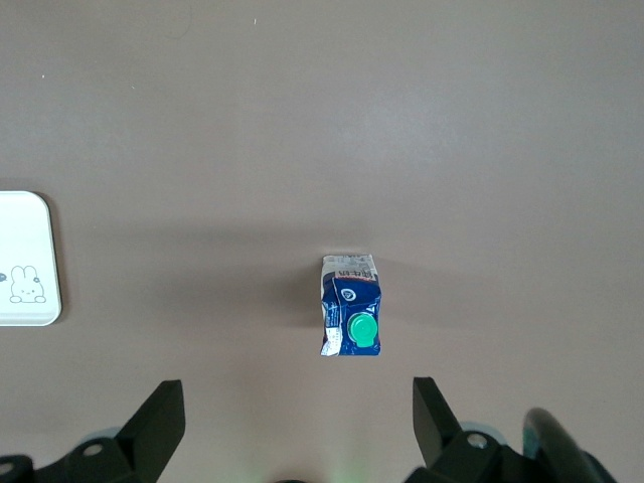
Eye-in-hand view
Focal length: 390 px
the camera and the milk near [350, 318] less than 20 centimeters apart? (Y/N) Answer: N
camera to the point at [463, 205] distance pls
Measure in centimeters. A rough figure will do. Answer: Estimated at 59 centimeters.
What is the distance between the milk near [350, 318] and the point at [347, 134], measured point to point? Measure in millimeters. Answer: Best guess: 286 millimeters.
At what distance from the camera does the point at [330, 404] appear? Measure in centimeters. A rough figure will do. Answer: Depth: 65 centimeters.
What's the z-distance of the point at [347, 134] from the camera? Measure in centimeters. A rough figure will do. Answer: Around 57 centimeters.
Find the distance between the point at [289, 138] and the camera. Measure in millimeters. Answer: Estimated at 579 millimeters.
